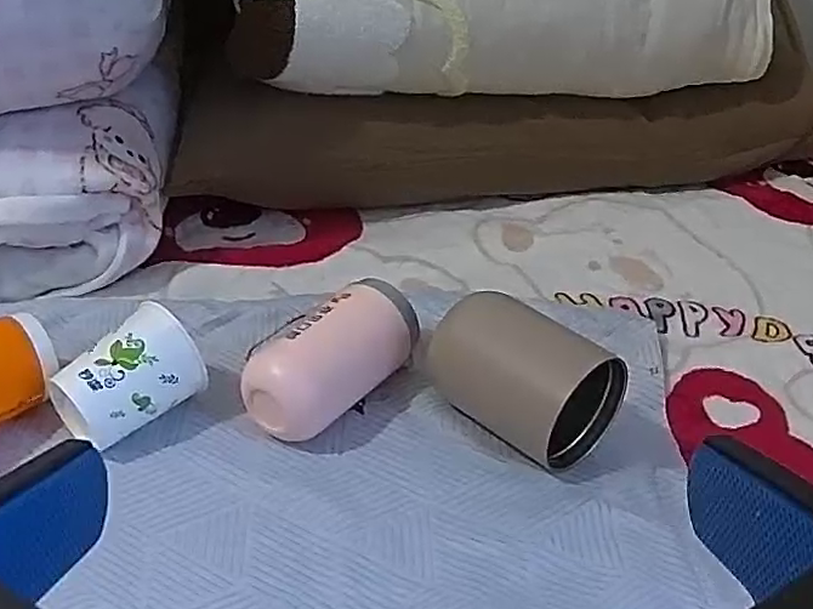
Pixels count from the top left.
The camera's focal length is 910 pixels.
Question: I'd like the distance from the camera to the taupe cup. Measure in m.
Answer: 0.51

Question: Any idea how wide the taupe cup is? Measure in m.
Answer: 0.07

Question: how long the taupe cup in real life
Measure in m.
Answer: 0.12

